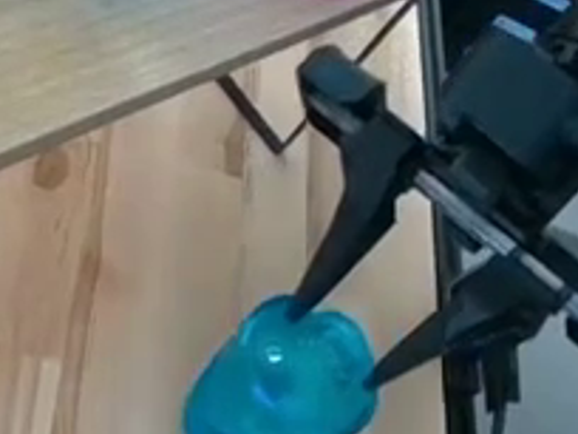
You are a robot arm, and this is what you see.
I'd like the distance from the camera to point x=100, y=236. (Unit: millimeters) That's 472 mm.
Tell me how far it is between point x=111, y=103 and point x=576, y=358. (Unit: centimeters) About 191.6 cm apart.
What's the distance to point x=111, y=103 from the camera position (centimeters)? Around 32.5 cm.
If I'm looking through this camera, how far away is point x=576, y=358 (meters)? The depth is 2.072 m.
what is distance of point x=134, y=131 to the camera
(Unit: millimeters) It's roughly 523 mm from the lens.
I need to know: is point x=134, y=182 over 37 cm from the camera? Yes.
